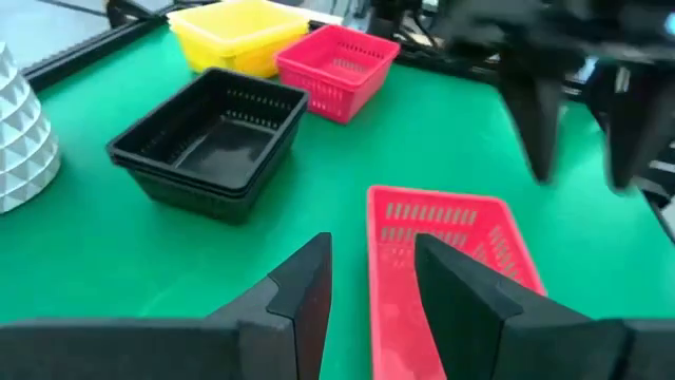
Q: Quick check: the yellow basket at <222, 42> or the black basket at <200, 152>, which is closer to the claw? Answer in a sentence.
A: The jaws are nearer to one of the yellow basket at <222, 42> and the black basket at <200, 152>, namely the black basket.
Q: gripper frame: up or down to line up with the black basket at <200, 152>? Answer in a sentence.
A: For pointing at the black basket at <200, 152>, the required vertical shift in the gripper's frame is down.
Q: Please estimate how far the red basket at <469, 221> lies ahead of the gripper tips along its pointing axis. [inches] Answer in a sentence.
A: The gripper's remaining advance to be level with the red basket at <469, 221> is 5.8 inches.
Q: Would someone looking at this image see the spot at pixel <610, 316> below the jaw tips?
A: Yes.
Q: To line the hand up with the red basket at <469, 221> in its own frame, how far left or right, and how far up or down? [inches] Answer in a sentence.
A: The alignment correction needed for the red basket at <469, 221> in the end effector's frame is 3.6 inches to the right and 2.2 inches down.
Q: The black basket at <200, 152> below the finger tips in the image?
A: No.
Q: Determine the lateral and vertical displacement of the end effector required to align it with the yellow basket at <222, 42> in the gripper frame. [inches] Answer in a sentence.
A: In the gripper's own frame, pointing the fingers straight at the yellow basket at <222, 42> calls for a shift of 5.9 inches to the left and 3.4 inches up.
